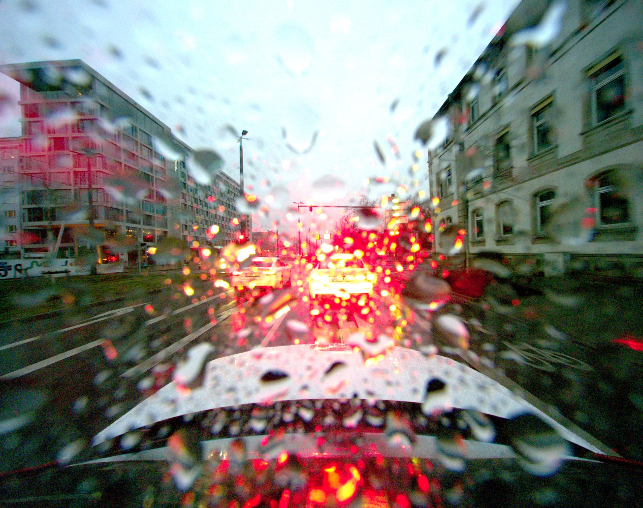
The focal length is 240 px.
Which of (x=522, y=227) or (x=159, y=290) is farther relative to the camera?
(x=522, y=227)

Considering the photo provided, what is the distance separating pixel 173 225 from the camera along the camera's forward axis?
6216 centimetres

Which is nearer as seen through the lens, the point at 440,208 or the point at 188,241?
the point at 440,208

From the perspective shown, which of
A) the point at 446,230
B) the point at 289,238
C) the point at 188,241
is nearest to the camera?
the point at 446,230

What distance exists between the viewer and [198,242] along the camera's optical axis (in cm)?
7114

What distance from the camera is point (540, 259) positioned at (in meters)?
11.1

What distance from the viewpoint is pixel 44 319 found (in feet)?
19.3

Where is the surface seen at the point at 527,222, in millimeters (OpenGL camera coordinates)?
(9751, 1436, -11622)

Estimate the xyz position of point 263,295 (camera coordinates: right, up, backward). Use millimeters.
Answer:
(-2241, -1504, -8554)

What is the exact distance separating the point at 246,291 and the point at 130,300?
3946mm

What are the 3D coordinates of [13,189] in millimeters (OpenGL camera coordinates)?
(-62529, 12507, -48133)

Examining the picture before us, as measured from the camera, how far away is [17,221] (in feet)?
159

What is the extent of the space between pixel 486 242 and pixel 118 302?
715 inches

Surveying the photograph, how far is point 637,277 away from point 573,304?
13.3ft

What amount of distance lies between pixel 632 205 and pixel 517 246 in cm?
493

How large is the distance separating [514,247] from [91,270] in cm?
3590

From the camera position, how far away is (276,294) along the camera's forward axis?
887cm

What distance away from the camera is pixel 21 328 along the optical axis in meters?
5.35

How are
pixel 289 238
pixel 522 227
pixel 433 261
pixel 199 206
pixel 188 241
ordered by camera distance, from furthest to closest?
pixel 199 206 > pixel 188 241 > pixel 289 238 > pixel 433 261 > pixel 522 227

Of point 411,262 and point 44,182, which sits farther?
point 411,262

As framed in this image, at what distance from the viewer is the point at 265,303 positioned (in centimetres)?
851

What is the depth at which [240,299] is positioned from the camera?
850cm

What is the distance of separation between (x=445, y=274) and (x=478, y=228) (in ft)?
28.5
